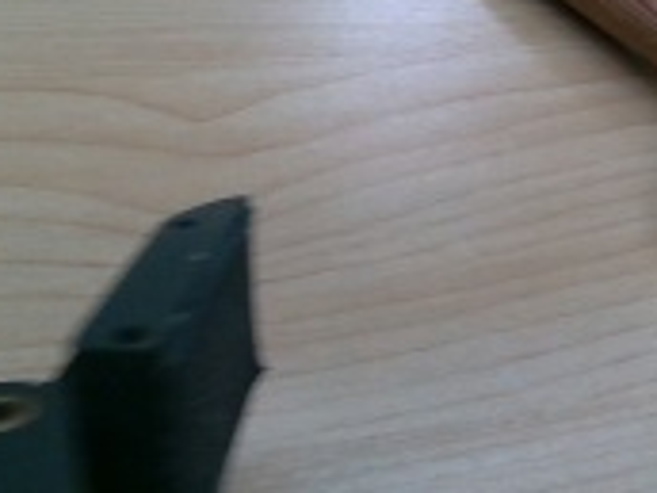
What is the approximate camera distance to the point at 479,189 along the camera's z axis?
15.9cm

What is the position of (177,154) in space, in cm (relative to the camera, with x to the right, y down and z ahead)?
(-2.8, -1.8, 16.1)

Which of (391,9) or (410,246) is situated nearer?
(410,246)

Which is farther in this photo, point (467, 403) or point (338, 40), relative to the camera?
point (338, 40)

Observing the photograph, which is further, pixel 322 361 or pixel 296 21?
pixel 296 21

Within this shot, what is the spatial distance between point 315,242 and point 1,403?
8.5 centimetres

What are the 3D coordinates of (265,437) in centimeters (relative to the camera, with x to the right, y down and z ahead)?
(-0.9, 2.9, 12.7)

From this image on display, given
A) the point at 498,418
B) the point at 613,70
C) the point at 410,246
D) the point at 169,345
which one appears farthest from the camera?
the point at 613,70

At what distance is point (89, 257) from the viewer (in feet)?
0.478

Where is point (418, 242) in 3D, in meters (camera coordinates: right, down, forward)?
(0.017, -0.001, 0.151)

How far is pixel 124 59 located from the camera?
17.7cm

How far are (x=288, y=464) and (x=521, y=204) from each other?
6.8 centimetres

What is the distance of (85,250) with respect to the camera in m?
0.147

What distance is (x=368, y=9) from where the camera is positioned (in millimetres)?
192

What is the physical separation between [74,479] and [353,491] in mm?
67

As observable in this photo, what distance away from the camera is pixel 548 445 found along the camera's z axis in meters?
0.128

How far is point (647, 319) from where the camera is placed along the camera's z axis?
0.142 metres

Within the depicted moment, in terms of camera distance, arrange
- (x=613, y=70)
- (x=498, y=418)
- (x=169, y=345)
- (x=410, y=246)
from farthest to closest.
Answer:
(x=613, y=70)
(x=410, y=246)
(x=498, y=418)
(x=169, y=345)

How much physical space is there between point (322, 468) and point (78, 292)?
2.00 inches

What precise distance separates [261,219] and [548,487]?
0.223 feet

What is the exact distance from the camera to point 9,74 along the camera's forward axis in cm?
17.3

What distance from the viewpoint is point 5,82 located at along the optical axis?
17.1cm

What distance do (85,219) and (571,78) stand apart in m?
0.106
